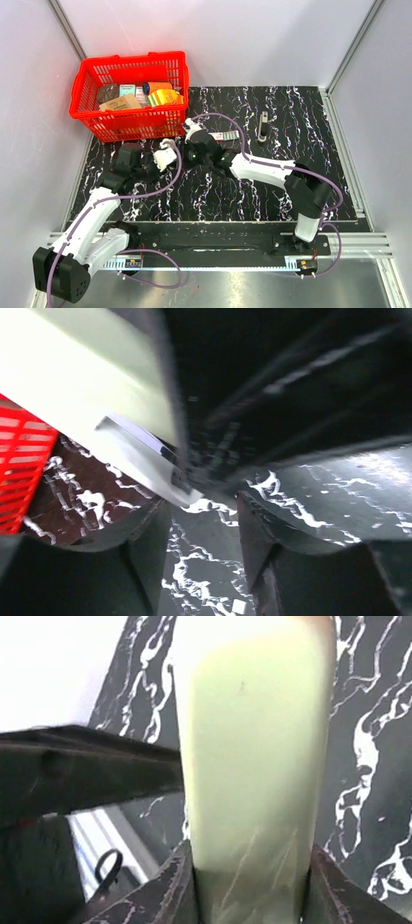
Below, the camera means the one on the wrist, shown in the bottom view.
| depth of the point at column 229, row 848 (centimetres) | 11 |
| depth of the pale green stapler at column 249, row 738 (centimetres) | 9 |
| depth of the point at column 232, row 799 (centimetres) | 10 |
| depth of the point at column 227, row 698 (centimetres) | 9 |
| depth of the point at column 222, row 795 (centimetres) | 10 |
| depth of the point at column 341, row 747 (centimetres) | 31 |
